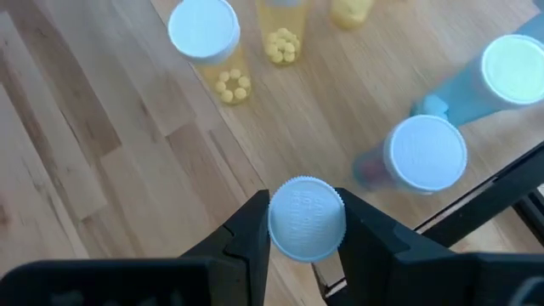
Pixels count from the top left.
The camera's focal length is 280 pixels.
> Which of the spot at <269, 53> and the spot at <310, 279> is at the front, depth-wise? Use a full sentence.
Between the spot at <310, 279> and the spot at <269, 53>, the nearer to the camera turns out to be the spot at <269, 53>.
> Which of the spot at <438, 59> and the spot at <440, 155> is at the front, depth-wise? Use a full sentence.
Between the spot at <440, 155> and the spot at <438, 59>, the nearer to the camera turns out to be the spot at <440, 155>.
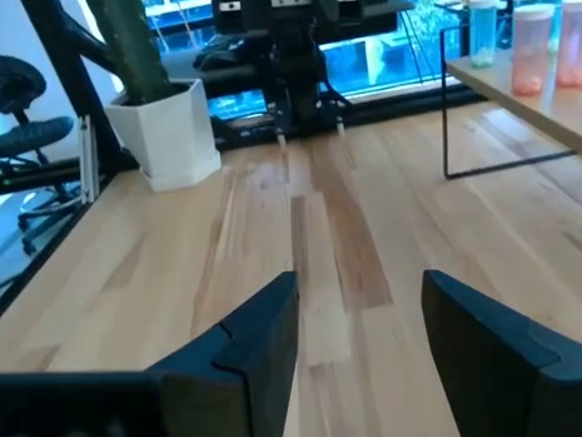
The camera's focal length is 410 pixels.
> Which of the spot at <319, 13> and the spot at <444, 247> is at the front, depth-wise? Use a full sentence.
Between the spot at <444, 247> and the spot at <319, 13>, the nearer to the camera turns out to be the spot at <444, 247>.
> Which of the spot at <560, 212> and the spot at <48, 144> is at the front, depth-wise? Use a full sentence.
Between the spot at <48, 144> and the spot at <560, 212>, the nearer to the camera turns out to be the spot at <560, 212>.
